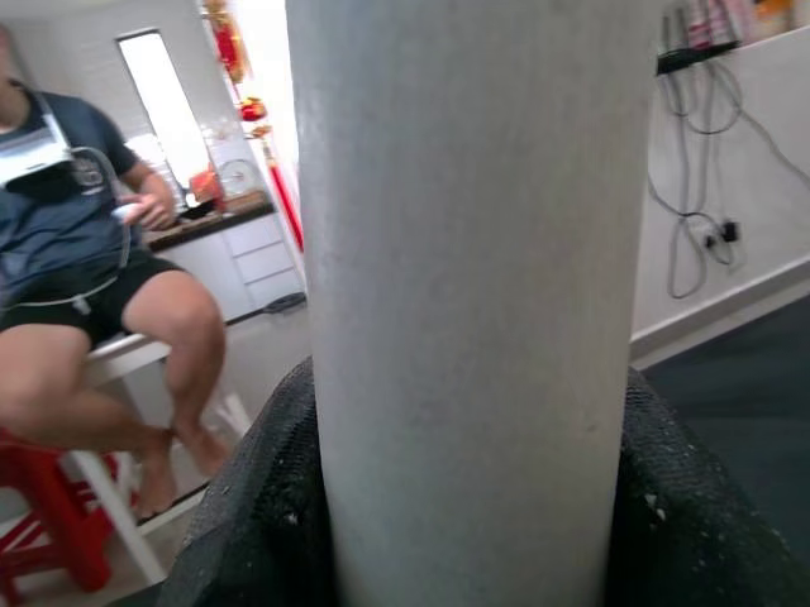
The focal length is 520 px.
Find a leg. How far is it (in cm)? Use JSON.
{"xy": [470, 291], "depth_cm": 5.2}
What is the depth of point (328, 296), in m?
0.057
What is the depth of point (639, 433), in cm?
6.5
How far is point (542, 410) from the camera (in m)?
0.053
